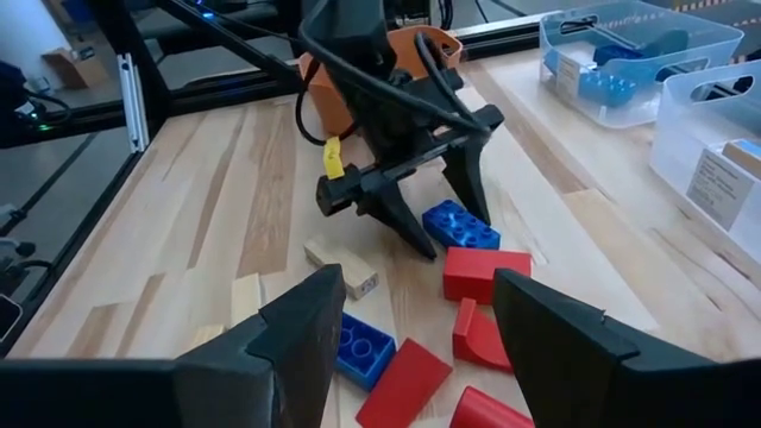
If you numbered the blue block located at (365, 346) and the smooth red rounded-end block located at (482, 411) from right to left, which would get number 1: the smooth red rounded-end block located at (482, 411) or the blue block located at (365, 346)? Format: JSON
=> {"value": "the smooth red rounded-end block"}
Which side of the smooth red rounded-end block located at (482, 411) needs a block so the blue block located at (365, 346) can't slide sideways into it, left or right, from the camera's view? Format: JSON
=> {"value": "left"}
